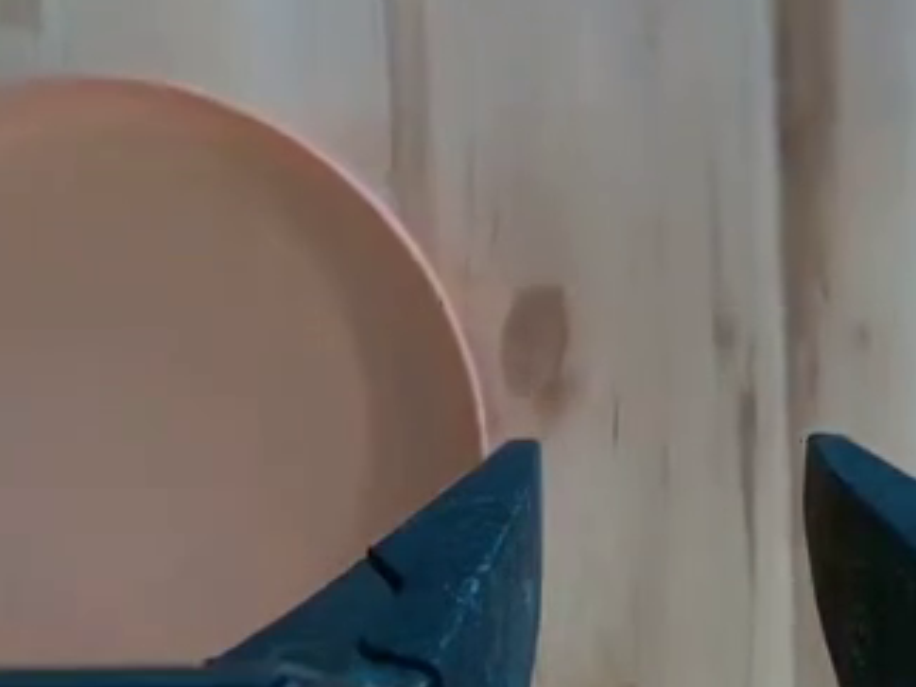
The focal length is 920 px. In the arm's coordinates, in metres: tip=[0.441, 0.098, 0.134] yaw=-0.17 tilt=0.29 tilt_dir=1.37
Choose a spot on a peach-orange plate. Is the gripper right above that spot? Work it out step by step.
Peach-orange plate: pixel (86, 398)
Going straight down, the gripper lands at: (629, 354)
Gap right in the picture ≈ -0.141 m
Gap up in the picture ≈ -0.011 m
Picture right, in the arm's axes = (cos(yaw), sin(yaw)) = (cos(-0.17), sin(-0.17)) = (0.986, -0.169)
Picture up, in the arm's axes = (-sin(yaw), cos(yaw)) = (0.169, 0.986)
Move = gap right × picture right + gap up × picture up = -0.141 × (0.986, -0.169) + (-0.011) × (0.169, 0.986) = (-0.141, 0.013) m
Goal = tip + move = (0.441, 0.098) + (-0.141, 0.013) = (0.300, 0.111) m
Distance to move = √((-0.141)² + 0.013²) = 0.142 m
Lined up (within 0.02 m)? 0.142 ≥ 0.02, so no
